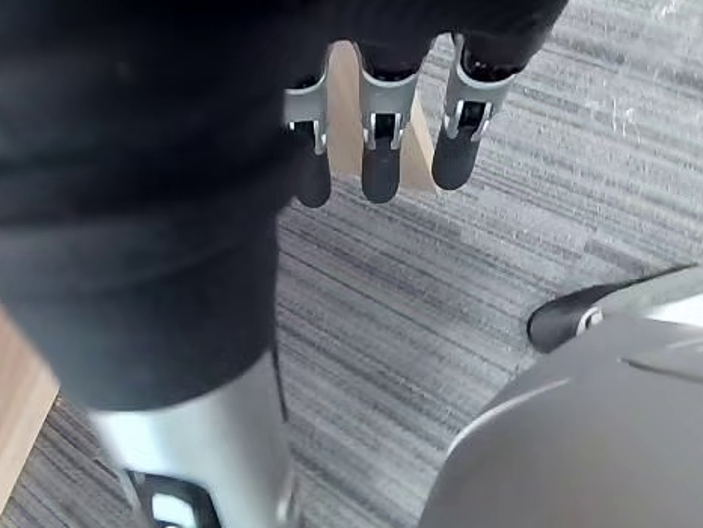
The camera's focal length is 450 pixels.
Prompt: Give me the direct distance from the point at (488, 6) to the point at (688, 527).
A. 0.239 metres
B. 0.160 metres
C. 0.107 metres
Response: C

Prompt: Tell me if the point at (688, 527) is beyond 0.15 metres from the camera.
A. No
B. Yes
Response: A

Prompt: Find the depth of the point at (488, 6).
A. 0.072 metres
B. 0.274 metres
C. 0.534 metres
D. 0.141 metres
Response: A

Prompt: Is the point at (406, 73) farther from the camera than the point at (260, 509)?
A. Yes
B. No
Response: A

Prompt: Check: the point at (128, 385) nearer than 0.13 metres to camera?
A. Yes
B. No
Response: A

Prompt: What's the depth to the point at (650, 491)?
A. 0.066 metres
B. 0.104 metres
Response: B

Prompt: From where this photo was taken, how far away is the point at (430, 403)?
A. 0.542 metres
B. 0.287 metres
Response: A

